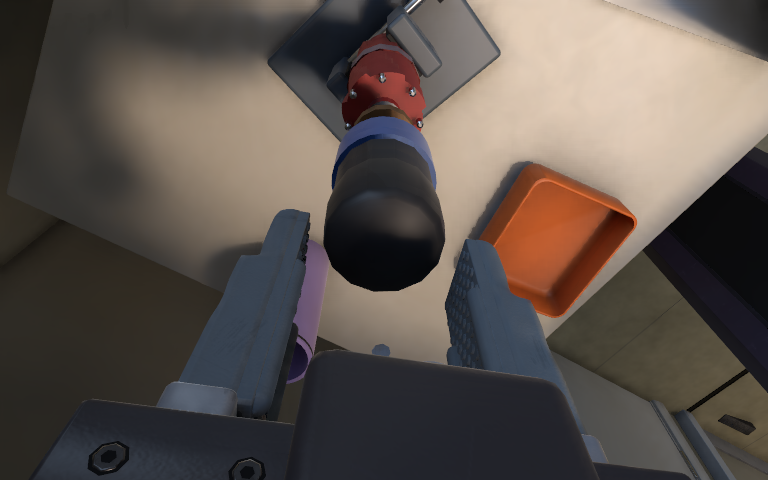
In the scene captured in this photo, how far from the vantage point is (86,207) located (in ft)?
1.515

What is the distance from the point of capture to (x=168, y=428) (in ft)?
0.217

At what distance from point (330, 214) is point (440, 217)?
3.1 cm

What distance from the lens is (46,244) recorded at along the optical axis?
791 mm

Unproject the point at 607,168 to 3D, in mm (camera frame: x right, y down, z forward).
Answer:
(209, -67, 442)

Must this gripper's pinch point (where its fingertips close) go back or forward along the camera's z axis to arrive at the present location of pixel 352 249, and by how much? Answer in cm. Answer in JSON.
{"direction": "back", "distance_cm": 2.7}

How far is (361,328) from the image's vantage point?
21.37 inches

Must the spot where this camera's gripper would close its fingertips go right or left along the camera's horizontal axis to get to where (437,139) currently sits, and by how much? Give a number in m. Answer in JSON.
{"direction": "right", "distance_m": 0.049}

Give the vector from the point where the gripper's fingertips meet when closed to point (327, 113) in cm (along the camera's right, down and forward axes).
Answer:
(-4.7, -11.4, 24.2)

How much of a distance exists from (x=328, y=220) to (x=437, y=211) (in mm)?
31

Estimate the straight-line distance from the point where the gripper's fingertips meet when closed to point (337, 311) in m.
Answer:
0.382

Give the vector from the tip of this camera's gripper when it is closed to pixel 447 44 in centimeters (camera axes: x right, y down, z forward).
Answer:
(5.1, -16.1, 21.4)

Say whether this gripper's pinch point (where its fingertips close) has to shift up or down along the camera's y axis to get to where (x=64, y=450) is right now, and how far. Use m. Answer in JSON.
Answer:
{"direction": "down", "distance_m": 0.020}

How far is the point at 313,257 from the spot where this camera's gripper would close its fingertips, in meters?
0.305

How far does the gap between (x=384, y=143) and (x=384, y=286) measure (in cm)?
4.9

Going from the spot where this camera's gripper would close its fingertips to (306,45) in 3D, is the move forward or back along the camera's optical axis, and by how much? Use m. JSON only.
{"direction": "forward", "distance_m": 0.214}

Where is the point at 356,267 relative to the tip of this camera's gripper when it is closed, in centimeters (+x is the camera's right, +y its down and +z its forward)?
(-0.7, 0.1, -2.4)

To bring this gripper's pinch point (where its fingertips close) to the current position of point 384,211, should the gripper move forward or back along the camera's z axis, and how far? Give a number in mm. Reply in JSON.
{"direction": "back", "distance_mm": 32}

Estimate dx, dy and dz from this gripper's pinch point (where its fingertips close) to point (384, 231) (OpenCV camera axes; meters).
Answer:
(0.001, -0.009, -0.030)

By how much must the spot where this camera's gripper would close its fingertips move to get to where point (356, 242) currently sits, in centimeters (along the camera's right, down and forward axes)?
(-0.7, -0.6, -2.9)
